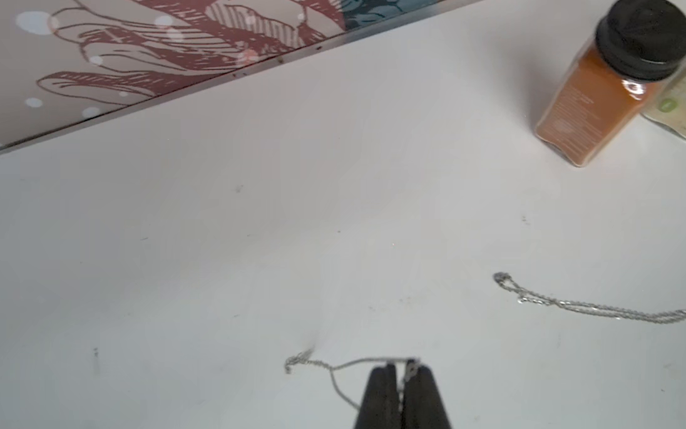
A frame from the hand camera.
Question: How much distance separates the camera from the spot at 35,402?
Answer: 27.1 cm

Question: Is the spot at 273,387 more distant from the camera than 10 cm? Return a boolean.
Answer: true

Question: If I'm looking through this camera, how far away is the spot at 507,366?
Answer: 24.5 cm

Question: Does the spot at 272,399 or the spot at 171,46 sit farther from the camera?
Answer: the spot at 171,46

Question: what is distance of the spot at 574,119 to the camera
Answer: 23.5 cm

